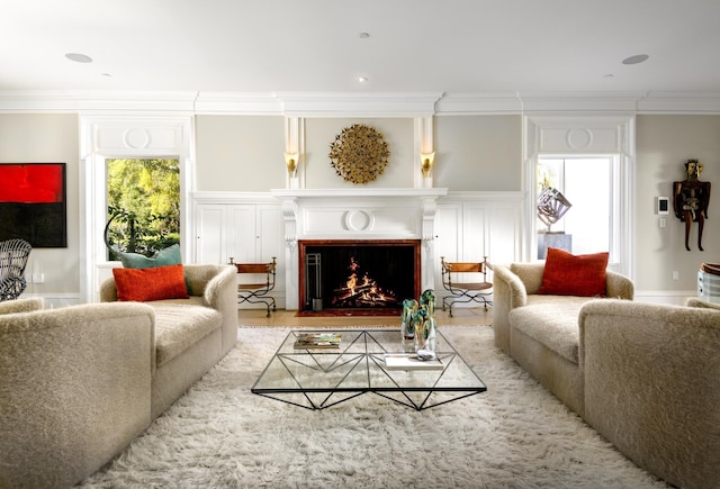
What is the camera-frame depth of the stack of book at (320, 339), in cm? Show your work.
Edges: (294, 341), (341, 341)
Actual size across the view ≈ 27.5 cm
Size in the image = 341 − 294 = 47 px
Focal length ≈ 400 px
Distance = focal length × actual size ÷ size in the image = 400 × 27.5 ÷ 47 = 234.0 cm
